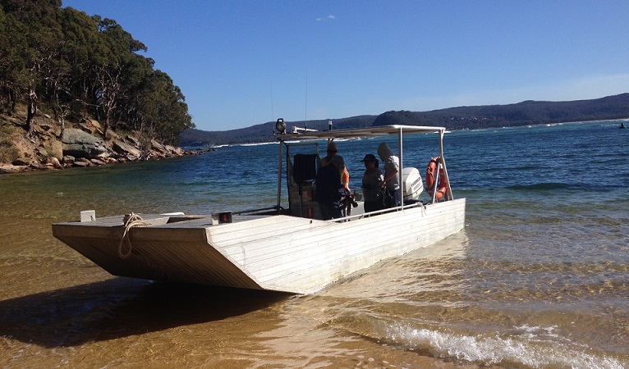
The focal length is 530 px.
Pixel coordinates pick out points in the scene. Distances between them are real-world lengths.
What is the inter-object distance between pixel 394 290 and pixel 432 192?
4127 millimetres

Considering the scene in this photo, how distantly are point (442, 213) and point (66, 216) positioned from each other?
11426 mm

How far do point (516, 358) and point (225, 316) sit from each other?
336cm

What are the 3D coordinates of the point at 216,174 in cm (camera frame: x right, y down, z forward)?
(-742, -78, 3997)

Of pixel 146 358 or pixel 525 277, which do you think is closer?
pixel 146 358

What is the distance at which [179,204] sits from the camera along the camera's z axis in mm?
19422

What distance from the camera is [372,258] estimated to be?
8.34m

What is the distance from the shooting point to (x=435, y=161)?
1163 cm

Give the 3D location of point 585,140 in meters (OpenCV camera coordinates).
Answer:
(32.25, -5.22, 62.81)

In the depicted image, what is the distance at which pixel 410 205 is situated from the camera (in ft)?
31.7

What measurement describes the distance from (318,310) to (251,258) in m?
1.25

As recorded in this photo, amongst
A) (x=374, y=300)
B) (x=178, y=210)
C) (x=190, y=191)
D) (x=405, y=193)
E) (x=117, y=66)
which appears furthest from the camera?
(x=117, y=66)

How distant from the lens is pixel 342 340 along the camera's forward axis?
5.65 metres

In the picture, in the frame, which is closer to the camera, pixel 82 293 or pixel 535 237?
pixel 82 293

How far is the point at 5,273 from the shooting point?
8.83m

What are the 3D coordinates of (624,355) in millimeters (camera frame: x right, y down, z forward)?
(3015, 1665, 5141)

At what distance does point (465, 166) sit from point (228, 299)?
30.0 m

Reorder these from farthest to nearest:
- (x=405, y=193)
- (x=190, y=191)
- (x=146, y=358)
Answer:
1. (x=190, y=191)
2. (x=405, y=193)
3. (x=146, y=358)

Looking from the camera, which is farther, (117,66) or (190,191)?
(117,66)

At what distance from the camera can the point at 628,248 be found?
9.62 meters

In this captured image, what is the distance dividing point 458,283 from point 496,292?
623 millimetres

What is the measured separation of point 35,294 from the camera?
7629mm

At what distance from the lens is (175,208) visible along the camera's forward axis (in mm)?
18078
